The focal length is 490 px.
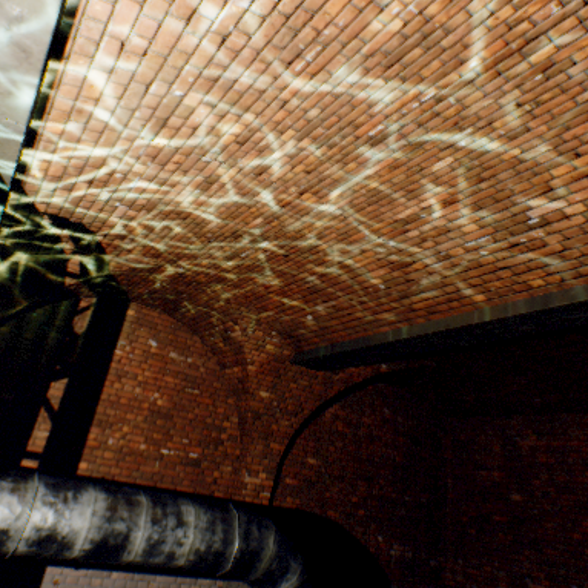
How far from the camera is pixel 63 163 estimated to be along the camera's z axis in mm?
3804

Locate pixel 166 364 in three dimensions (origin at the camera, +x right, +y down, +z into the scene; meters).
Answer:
(-2.04, 1.05, 8.05)

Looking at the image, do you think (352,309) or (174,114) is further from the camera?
(352,309)

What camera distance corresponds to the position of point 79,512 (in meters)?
4.60

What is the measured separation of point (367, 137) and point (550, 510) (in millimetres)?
8303

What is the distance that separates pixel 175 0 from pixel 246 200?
226 centimetres

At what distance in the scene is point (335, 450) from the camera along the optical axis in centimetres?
952

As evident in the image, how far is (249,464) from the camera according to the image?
8.23 metres

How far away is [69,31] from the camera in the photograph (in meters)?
2.44

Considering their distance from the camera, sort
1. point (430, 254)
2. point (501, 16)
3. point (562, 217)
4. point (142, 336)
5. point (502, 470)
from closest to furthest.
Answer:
point (501, 16)
point (562, 217)
point (430, 254)
point (142, 336)
point (502, 470)

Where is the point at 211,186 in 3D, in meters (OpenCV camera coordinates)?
(-0.74, -0.98, 4.26)

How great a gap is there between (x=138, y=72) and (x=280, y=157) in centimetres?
130

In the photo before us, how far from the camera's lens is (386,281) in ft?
17.6

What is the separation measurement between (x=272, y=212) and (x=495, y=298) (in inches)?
93.6

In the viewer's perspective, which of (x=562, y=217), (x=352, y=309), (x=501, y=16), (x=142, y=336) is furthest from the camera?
(x=142, y=336)

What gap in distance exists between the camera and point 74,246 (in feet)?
18.6

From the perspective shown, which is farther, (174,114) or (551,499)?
(551,499)

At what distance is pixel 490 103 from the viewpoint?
2.96m

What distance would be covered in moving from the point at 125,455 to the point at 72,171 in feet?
15.9

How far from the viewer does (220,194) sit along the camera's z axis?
14.4ft

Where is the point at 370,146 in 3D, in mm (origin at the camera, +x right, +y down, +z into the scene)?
(564, -1106, 3508)

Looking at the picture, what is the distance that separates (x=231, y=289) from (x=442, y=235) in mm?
3169

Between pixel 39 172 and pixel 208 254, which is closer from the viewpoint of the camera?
pixel 39 172
